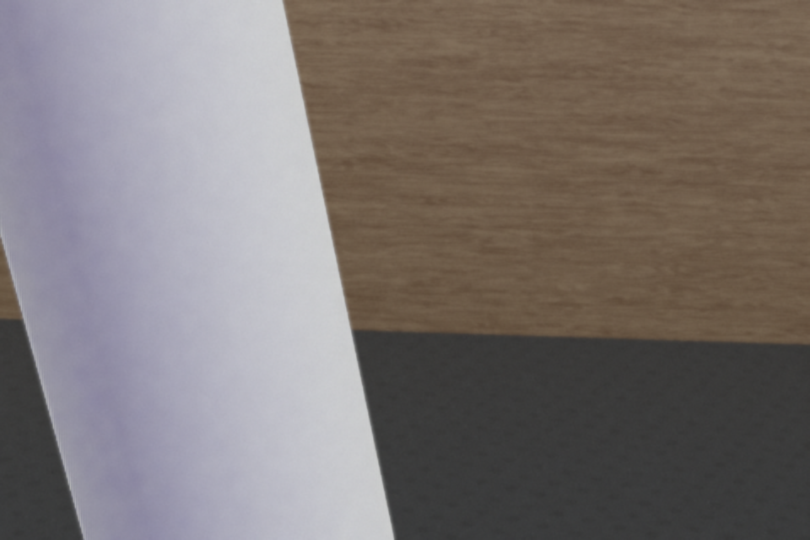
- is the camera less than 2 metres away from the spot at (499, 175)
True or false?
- False
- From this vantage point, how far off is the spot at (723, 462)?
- About 2.98 metres
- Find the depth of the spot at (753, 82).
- About 3.43 metres
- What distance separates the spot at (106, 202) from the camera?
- About 0.39 metres
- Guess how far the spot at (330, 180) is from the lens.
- About 3.55 metres
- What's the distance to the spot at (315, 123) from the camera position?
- About 3.52 metres
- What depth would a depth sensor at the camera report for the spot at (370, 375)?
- About 3.37 metres
